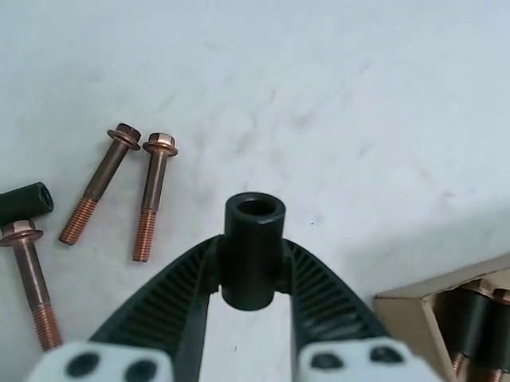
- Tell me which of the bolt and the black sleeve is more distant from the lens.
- The bolt, by depth.
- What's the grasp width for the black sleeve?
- 0.9 inches
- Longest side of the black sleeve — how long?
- It comes to about 1.6 inches.
